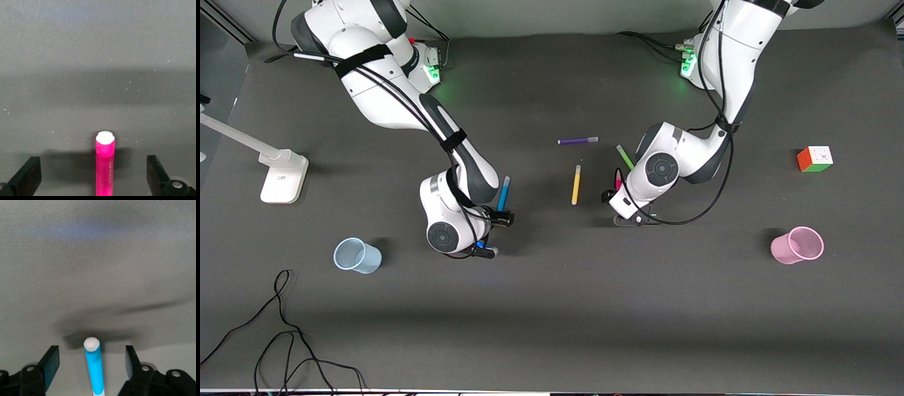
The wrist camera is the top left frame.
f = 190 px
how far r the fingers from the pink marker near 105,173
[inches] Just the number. 0.5
